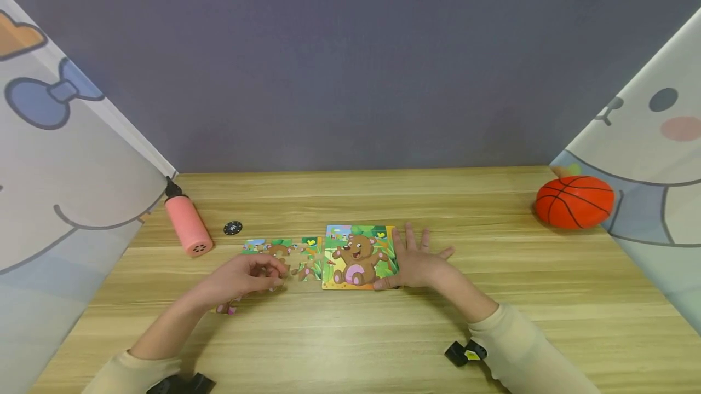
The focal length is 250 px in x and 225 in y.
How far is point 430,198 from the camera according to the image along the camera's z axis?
23.53 inches

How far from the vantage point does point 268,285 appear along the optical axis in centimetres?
39.8

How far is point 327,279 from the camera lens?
45.3 centimetres

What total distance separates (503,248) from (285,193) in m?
0.498

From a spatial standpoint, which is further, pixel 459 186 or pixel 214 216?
pixel 459 186

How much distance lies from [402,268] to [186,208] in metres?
0.458

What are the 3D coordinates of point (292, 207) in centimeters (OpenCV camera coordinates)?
(-13.9, 2.8, 57.3)

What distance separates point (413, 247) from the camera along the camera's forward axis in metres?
0.470

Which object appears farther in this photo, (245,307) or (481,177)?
(481,177)

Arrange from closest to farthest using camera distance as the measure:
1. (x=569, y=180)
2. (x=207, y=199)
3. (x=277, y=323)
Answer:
(x=277, y=323) → (x=569, y=180) → (x=207, y=199)

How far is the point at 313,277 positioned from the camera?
1.503 ft

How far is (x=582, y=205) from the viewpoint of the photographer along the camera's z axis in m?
0.461

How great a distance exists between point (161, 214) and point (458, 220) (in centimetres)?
66.3

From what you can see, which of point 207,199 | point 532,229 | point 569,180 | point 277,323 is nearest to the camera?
point 277,323

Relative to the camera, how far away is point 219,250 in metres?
0.500

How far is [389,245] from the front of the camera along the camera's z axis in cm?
50.3

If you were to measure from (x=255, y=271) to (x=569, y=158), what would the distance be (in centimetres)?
77.3

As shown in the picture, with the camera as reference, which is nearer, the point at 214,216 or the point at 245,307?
the point at 245,307

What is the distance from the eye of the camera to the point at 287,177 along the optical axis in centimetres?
66.6

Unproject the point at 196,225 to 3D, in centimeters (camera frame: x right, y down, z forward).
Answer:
(-31.5, 6.3, 49.6)

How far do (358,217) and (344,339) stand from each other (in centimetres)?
25.8

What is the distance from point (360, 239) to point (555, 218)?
1.286 feet

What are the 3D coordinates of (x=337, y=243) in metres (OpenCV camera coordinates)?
(-0.032, 0.106, 0.507)
